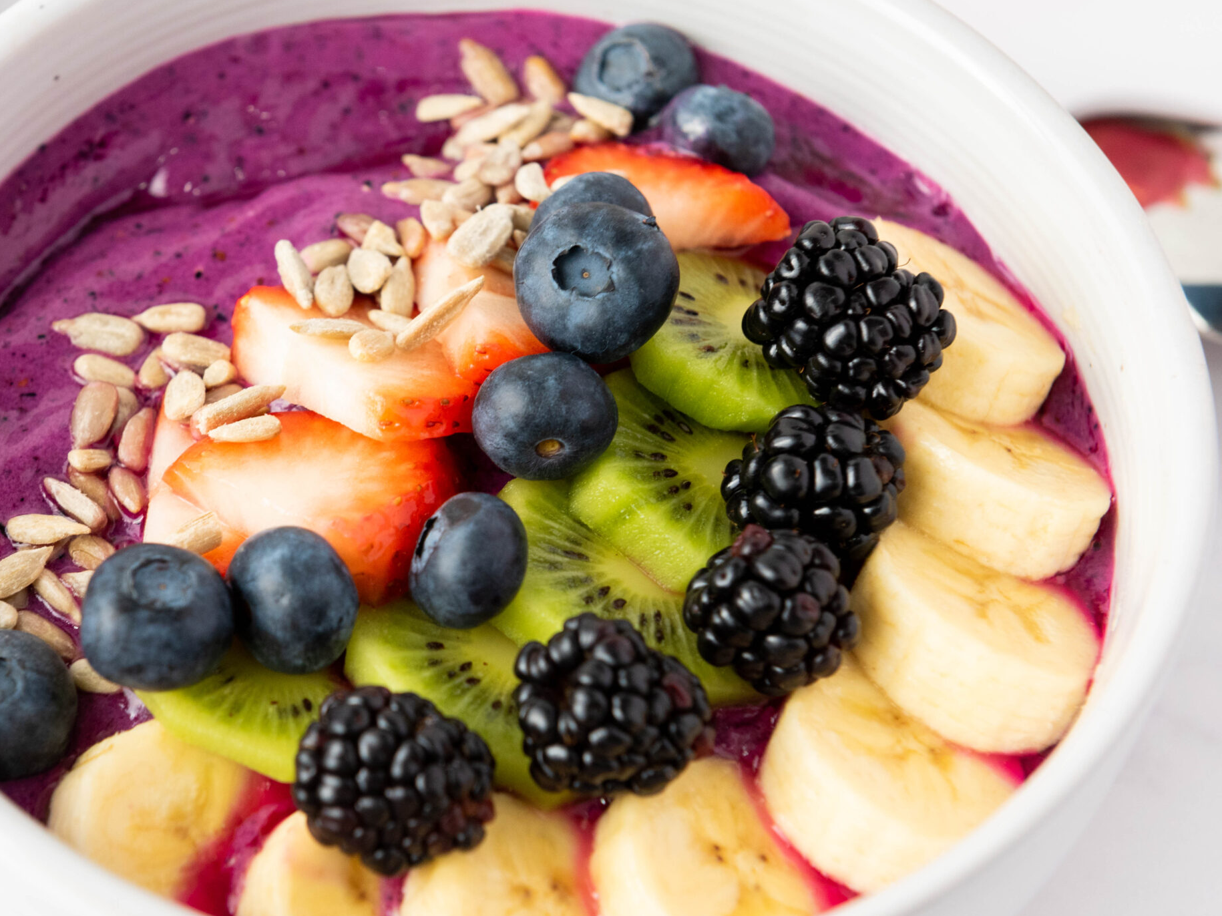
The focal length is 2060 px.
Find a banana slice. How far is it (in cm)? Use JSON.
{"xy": [869, 783], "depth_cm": 20.9}
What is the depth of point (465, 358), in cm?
23.6
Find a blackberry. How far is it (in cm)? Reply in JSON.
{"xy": [851, 319], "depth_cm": 21.9}
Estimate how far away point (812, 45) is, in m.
0.257
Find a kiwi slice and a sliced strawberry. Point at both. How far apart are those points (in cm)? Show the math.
Kiwi slice: pixel (597, 589), depth: about 22.4 cm
Sliced strawberry: pixel (323, 493), depth: about 23.0 cm
Difference in the image plane: about 3.2 cm
Depth difference = 23.0 - 22.4 = 0.6 cm
Straight-line distance = sqrt(difference in the image plane^2 + depth difference^2) = sqrt(3.2^2 + 0.6^2) = 3.3 cm
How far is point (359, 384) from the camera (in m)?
0.233
